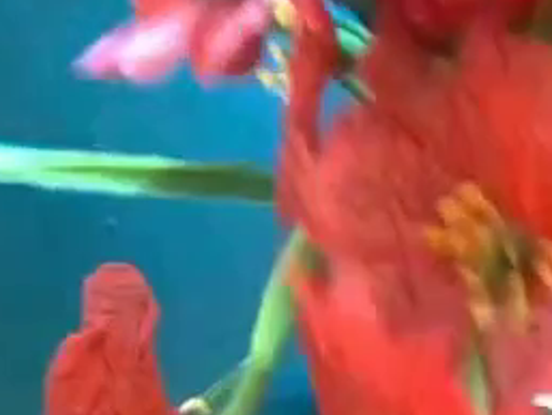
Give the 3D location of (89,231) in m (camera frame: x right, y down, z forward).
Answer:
(-0.099, 0.014, 0.396)

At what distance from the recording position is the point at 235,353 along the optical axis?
339 mm

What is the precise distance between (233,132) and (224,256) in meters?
0.077

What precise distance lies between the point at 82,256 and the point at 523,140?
33.4 centimetres

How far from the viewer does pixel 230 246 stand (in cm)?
36.6

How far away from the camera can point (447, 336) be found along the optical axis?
8.3 cm

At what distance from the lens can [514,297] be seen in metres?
0.083

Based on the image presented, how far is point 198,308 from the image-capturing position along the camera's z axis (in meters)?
0.356

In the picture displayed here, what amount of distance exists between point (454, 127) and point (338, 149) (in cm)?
1.5

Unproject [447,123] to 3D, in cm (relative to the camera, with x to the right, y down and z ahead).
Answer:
(2.3, -1.1, 9.0)

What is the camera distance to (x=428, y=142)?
0.090 m

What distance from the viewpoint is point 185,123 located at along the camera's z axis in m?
0.413

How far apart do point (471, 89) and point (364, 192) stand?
1.9 cm

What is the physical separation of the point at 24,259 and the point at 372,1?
0.343 meters

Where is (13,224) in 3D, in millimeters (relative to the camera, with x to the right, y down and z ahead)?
(-143, 11, 413)

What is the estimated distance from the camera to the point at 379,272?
87mm

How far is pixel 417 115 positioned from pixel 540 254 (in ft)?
0.080

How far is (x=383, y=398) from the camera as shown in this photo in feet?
0.266
